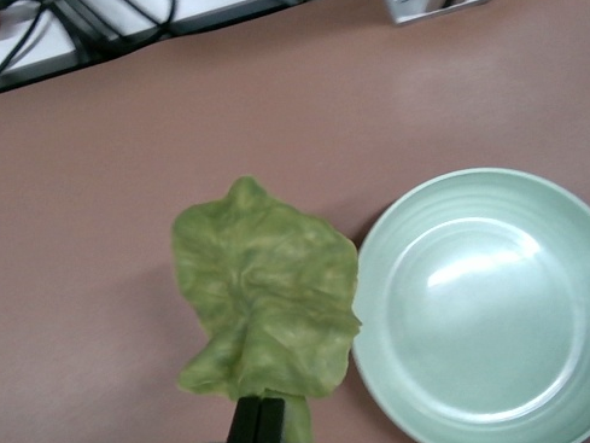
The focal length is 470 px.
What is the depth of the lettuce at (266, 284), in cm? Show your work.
Real size ≈ 7.6 cm
Opposite edges: (212, 392), (303, 212)
Size in the image = √((303 - 212)² + (392 - 212)²) = 202 px
Distance from the camera = focal length · real size / size in the image = 470 · 7.6 / 202 = 17.7 cm
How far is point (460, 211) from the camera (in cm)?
33.6
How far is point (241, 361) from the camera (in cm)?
16.5
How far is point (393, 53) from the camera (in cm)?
36.3
